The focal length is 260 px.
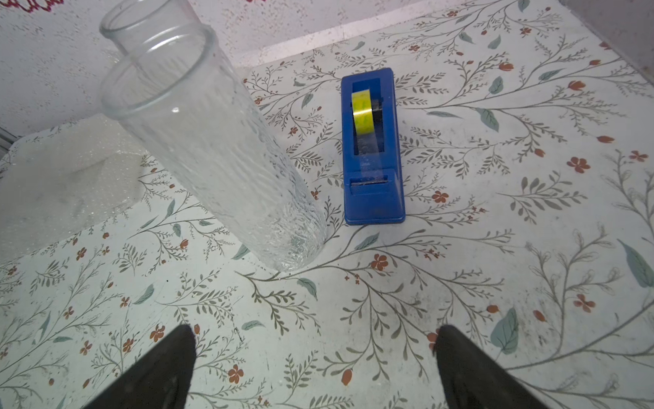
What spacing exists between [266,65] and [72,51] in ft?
1.25

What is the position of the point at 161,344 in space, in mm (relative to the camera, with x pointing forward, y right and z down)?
(80, -52, 41)

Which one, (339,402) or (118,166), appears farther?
(118,166)

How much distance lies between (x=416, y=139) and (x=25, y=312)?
0.55m

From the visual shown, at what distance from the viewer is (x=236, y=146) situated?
0.14 m

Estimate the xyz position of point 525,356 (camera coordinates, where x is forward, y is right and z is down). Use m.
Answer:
(0.198, 0.146, 0.104)

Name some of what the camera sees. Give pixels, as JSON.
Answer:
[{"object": "clear ribbed glass", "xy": [222, 161]}]

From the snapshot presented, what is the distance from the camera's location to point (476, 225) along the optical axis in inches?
9.81

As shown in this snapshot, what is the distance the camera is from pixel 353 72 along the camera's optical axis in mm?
402

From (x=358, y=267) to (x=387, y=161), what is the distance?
0.10 meters

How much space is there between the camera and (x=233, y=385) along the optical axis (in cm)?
23.2

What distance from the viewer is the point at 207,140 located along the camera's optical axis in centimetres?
12.9

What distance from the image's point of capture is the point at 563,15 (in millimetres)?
352

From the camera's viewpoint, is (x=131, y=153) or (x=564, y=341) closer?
(x=564, y=341)

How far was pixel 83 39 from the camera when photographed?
1.492ft

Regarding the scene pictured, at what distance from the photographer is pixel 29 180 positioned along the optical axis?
477 mm

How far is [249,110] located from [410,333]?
0.20 meters
